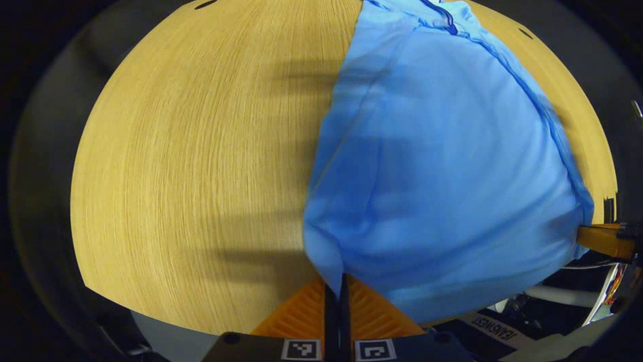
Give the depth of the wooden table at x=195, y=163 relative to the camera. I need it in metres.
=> 0.162 m.
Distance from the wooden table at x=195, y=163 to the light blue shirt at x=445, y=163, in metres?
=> 0.206 m.
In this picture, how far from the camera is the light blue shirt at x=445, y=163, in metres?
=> 0.153 m.
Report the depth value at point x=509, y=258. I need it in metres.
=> 0.135 m.
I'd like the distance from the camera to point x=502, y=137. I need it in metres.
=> 0.153 m.
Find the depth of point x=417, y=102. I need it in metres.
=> 0.163 m.
